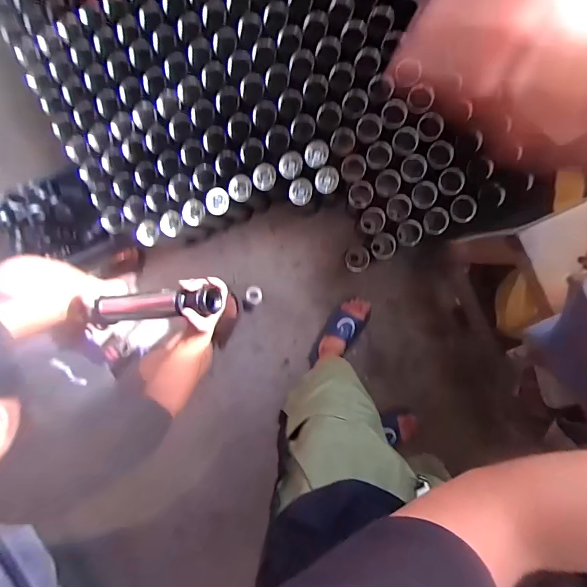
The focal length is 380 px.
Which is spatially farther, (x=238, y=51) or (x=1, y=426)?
(x=238, y=51)

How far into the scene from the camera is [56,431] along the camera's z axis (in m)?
0.822

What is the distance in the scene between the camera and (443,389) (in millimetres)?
1325

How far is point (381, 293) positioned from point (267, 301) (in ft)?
1.328

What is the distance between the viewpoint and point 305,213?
1297 millimetres

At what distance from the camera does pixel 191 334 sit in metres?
0.837

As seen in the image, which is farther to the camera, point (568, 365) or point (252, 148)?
point (252, 148)

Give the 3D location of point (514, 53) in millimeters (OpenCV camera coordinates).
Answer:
(95, -104, 164)

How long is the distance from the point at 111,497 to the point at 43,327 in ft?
3.069

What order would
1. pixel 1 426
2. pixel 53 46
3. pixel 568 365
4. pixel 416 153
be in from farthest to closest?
pixel 53 46
pixel 416 153
pixel 1 426
pixel 568 365

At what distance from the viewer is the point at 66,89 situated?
1.131 m

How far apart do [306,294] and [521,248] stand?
817 millimetres

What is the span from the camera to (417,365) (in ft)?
4.436

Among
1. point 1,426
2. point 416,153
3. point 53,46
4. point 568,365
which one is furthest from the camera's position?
point 53,46

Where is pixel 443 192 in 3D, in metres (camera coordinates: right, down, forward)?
(0.400, -0.269, 1.017)

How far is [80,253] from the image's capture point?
129.5 cm

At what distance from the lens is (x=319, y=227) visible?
1.307m

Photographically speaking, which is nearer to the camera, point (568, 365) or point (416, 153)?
point (568, 365)

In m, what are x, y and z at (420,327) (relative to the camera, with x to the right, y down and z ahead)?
(0.444, 0.118, 1.339)

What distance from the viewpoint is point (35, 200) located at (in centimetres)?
121.8

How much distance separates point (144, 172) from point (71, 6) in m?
0.512

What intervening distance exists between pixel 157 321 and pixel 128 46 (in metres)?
0.878

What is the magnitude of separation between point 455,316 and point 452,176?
505mm
